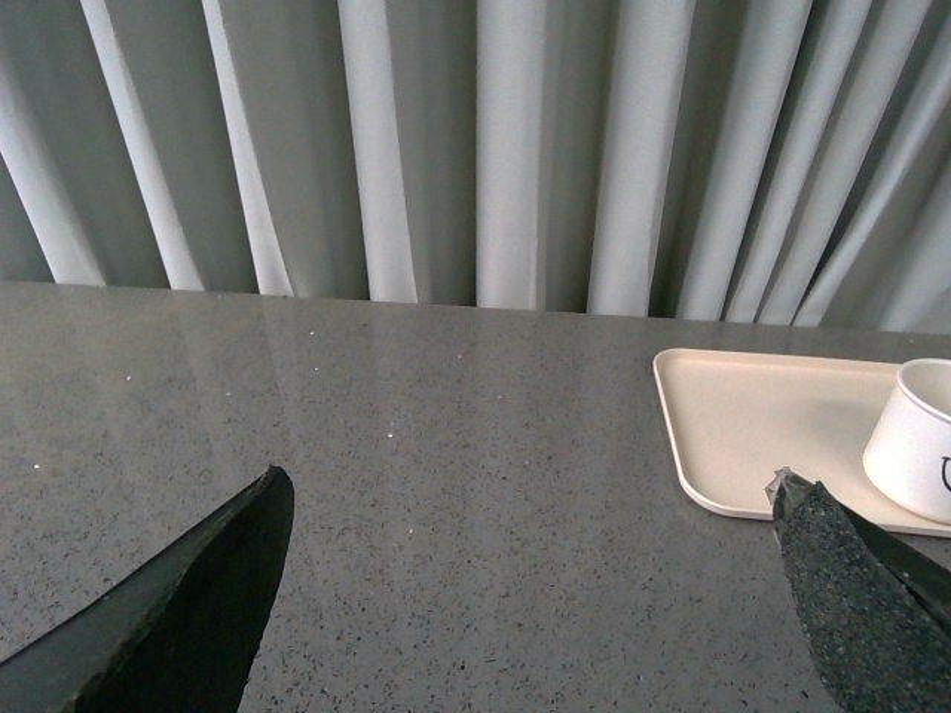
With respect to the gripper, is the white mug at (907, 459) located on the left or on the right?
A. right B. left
A
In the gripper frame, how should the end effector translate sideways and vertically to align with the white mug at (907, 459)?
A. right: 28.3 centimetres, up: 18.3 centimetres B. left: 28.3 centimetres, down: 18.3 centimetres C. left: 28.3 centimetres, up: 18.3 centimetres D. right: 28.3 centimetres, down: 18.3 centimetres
D
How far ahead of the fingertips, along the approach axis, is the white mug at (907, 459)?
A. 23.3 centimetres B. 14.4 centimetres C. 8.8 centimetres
A
